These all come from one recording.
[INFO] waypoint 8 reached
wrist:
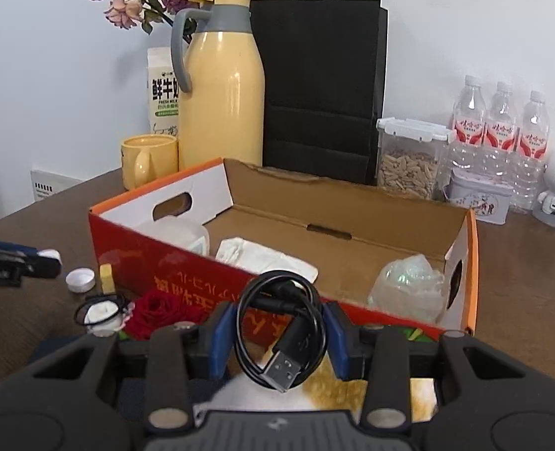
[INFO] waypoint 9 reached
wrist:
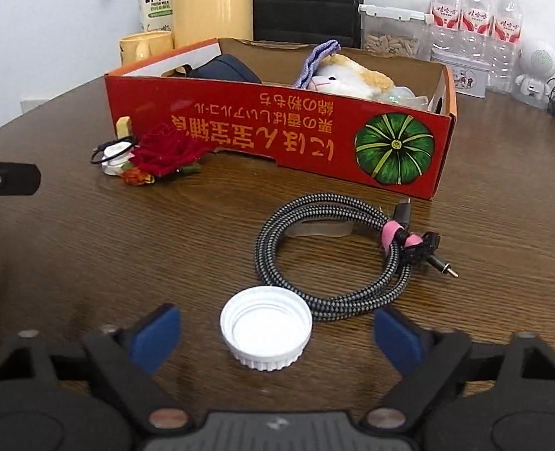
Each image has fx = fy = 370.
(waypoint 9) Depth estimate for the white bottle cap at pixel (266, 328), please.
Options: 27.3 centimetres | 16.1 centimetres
16.1 centimetres
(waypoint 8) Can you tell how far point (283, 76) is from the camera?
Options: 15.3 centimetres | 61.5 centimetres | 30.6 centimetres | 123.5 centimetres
61.5 centimetres
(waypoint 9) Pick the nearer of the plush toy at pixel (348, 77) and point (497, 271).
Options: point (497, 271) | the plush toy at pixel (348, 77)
point (497, 271)
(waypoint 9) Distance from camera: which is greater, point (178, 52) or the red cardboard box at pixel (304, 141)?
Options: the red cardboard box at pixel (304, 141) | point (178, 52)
point (178, 52)
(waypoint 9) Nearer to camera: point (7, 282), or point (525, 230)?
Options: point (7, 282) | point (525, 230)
point (7, 282)
